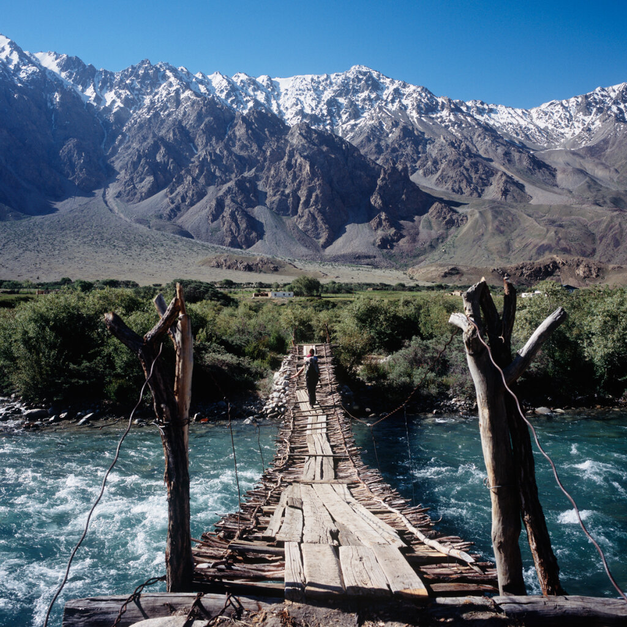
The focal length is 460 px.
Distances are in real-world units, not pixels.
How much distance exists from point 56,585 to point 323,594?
6174 millimetres

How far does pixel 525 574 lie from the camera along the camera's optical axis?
812 cm

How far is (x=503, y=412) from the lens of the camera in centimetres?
452

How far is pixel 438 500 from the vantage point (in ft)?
36.2

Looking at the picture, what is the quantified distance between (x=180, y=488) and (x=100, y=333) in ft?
60.3

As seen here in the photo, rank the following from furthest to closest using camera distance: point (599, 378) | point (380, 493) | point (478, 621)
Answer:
point (599, 378), point (380, 493), point (478, 621)

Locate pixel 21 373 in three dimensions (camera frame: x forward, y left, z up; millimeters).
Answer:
(18984, 12105, -2477)

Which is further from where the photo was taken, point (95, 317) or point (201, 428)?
point (95, 317)

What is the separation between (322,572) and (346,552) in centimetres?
49

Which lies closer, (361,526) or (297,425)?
(361,526)

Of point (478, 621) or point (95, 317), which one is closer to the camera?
point (478, 621)

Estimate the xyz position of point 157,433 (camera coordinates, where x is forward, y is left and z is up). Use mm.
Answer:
(16109, 5508, -4236)

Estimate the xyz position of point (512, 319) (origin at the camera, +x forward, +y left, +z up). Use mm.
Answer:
(4895, -2132, -69)

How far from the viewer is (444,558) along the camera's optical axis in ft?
17.3

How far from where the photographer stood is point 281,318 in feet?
93.8

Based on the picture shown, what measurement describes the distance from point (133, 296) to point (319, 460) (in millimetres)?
18442

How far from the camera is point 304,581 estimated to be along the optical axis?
4.56 metres

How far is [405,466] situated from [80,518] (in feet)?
27.9

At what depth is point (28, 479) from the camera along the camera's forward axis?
12250 millimetres

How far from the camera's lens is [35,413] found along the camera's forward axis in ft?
58.5

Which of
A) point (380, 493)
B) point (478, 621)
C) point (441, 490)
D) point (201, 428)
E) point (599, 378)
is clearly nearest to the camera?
point (478, 621)

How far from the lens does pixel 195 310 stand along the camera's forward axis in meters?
24.4

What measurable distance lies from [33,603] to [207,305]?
24.2 metres
